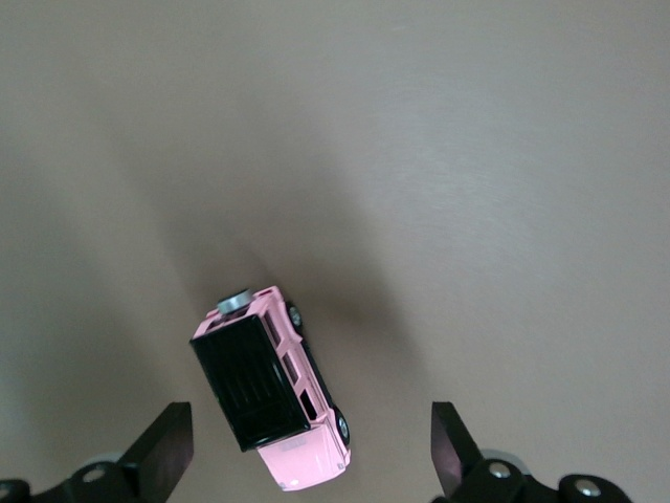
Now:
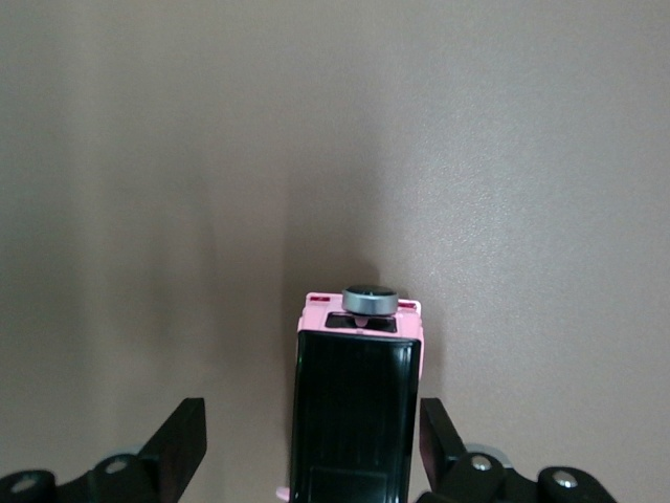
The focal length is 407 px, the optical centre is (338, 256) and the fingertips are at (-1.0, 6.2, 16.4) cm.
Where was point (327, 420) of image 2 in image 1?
[231, 385]
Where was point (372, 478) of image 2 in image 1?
[273, 406]
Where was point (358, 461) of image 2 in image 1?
[259, 400]
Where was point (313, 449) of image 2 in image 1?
[231, 405]
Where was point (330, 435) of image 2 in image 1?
[237, 393]
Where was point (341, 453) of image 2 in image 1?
[249, 400]
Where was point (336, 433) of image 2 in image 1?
[240, 390]
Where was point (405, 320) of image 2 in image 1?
[255, 304]
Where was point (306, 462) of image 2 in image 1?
[232, 415]
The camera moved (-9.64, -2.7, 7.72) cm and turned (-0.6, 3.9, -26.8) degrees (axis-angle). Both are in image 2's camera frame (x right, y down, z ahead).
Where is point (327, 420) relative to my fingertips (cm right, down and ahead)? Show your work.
Match in image 1: (231, 385)
Lens distortion: small
Without the rotation = (231, 385) rotated by (0.6, -3.9, 26.8) degrees = (155, 314)
Disparity in x = 155 − 327 = -172 px
Pixels from centre = 155 − 338 = -183 px
Depth = (focal length × move right − pixels from centre × move ahead) / disparity = (407 × (-9.64) − (-183) × 7.72) / (-172) = (-3923.48 − (-1412.76)) / (-172) = -2510.72 / (-172) = 14.6 cm
Right of the camera = (x − centre x) × depth / focal length = (327 − 338) × 14.6 / 407 = -0.4 cm
Down from the camera = (y − centre y) × depth / focal length = (420 − 256) × 14.6 / 407 = 5.9 cm
From the fingertips = (right, down, depth) − fingertips = (-0.4, 5.9, 14.6) − (-1.0, 6.2, 16.4) = (0.6, -0.3, -1.8) cm
Between the fingers? yes
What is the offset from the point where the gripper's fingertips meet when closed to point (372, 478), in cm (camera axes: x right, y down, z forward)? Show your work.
Match in image 1: (273, 406)
Lens distortion: small
Without the rotation = (273, 406) rotated by (0.6, -3.9, 26.8) degrees = (184, 352)
Disparity in x = 184 − 372 = -188 px
Pixels from centre = 184 − 338 = -154 px
Depth = (focal length × move right − pixels from centre × move ahead) / disparity = (407 × (-9.64) − (-154) × 7.72) / (-188) = (-3923.48 − (-1188.88)) / (-188) = -2734.6 / (-188) = 14.5 cm
Right of the camera = (x − centre x) × depth / focal length = (372 − 338) × 14.5 / 407 = 1.2 cm
Down from the camera = (y − centre y) × depth / focal length = (478 − 256) × 14.5 / 407 = 7.9 cm
From the fingertips = (right, down, depth) − fingertips = (1.2, 7.9, 14.5) − (-1.0, 6.2, 16.4) = (2.2, 1.7, -1.9) cm
Between the fingers? maybe
